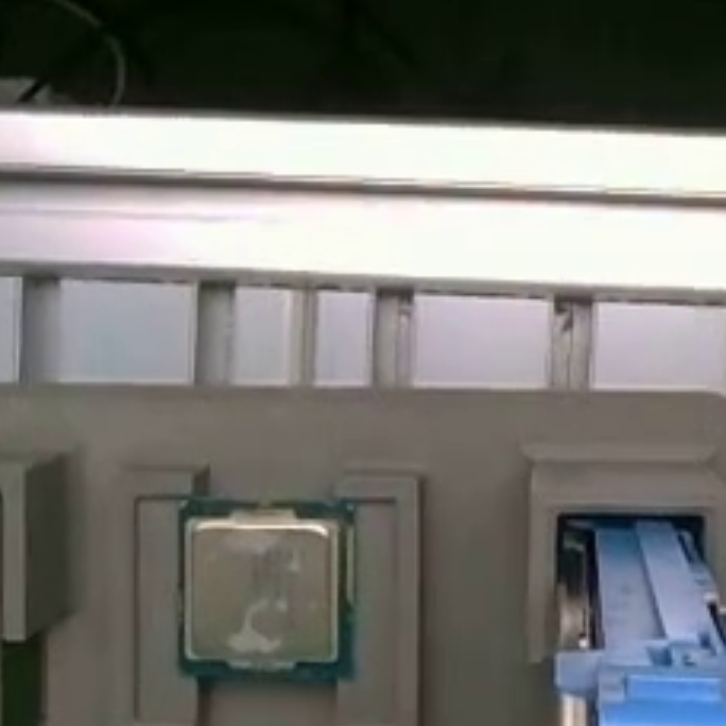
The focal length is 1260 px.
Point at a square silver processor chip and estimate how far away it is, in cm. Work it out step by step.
Position in the image: (262, 565)
Edges: (265, 507), (265, 673)
Size in the image = 673 - 507 = 166 px
Real size ≈ 3.5 cm
Depth = focal length × real size / size in the image = 1260 × 3.5 / 166 = 26.6 cm
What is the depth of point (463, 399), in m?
0.272
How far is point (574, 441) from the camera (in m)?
0.271
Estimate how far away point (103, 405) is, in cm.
27.1
